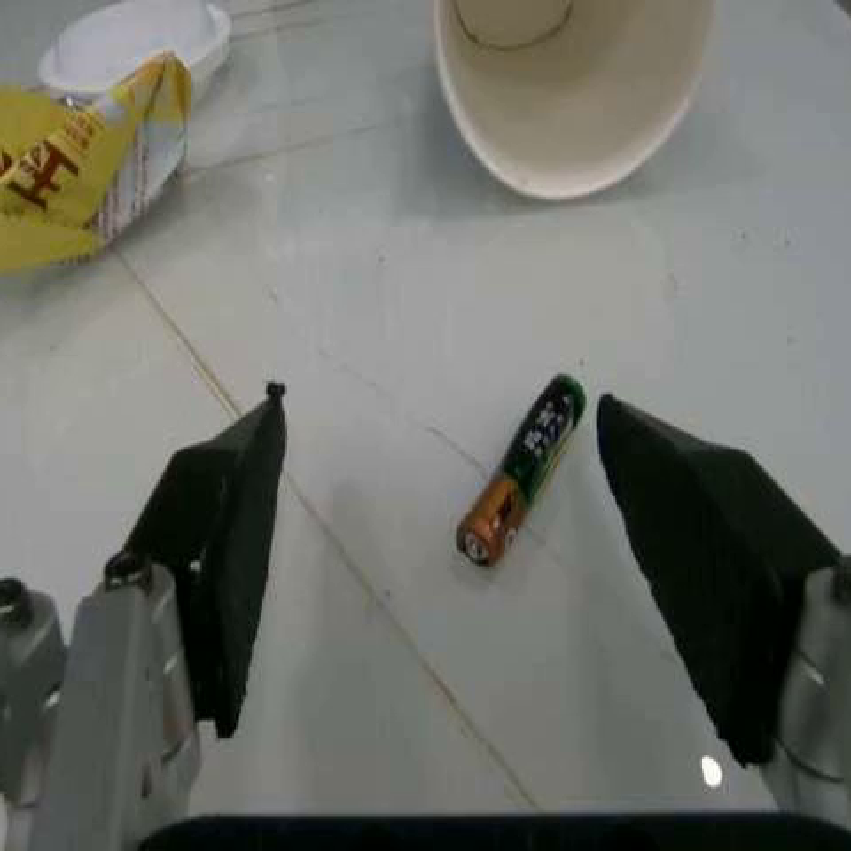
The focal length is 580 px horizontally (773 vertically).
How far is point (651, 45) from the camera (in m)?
0.204
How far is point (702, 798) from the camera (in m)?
0.103
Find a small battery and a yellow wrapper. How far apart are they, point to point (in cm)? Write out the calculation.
Small battery: at (486, 532), depth ≈ 12.6 cm
Yellow wrapper: at (25, 181), depth ≈ 18.8 cm
Gap in the image plane ≈ 16.1 cm
Depth gap = 18.8 - 12.6 = 6.2 cm
Distance = √(gap in the image plane² + depth gap²) = √(16.1² + 6.2²) = 17.3 cm
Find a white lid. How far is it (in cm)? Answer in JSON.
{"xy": [112, 39], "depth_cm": 33.0}
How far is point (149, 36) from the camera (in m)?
0.325
